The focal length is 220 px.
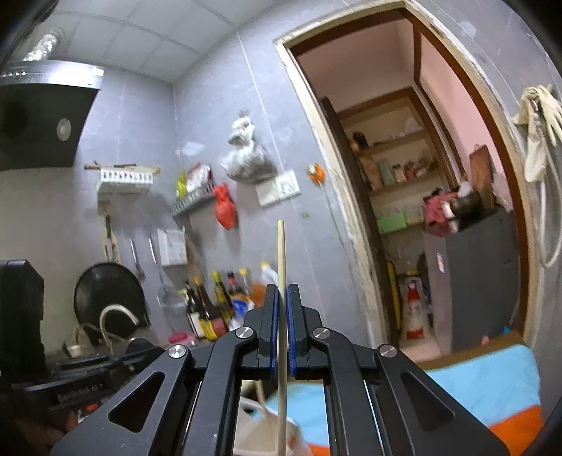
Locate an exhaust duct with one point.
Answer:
(43, 44)

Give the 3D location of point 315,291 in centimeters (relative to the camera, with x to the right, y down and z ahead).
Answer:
(13.5, 21.0, 77.2)

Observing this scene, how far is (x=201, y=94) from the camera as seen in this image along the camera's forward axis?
99.1cm

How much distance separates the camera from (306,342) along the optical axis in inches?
2.84

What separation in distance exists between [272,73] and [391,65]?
5.195 ft

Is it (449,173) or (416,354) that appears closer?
(416,354)

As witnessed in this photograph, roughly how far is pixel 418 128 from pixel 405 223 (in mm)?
898

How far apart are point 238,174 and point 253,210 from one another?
0.16 meters

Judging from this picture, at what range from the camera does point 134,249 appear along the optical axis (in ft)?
2.55

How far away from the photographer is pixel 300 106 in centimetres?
73.1

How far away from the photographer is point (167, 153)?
3.402 feet

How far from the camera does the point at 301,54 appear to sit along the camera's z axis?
0.82m

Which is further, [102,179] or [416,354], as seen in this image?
[416,354]

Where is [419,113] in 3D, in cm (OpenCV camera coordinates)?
(127.6, -109.6, 142.1)

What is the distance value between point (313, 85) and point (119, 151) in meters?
1.77

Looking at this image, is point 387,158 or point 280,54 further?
point 387,158

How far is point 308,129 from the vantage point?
0.73 m

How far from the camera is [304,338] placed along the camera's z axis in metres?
0.07
